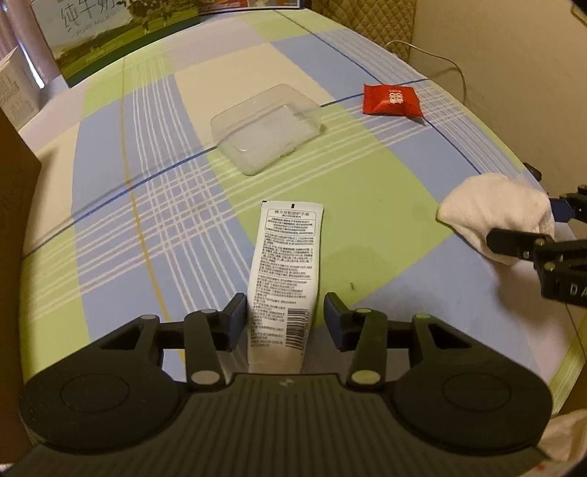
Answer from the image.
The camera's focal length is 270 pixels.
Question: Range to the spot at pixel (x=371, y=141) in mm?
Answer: 232 mm.

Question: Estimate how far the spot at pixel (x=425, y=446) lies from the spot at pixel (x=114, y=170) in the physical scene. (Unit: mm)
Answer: 288 mm.

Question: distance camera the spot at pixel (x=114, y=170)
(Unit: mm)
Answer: 223 mm.

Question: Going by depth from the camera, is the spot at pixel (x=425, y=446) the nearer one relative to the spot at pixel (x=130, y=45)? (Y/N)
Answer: Y.

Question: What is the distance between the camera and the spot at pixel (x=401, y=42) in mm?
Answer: 608 mm.

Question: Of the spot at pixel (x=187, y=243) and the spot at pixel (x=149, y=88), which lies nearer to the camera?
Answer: The spot at pixel (x=187, y=243).

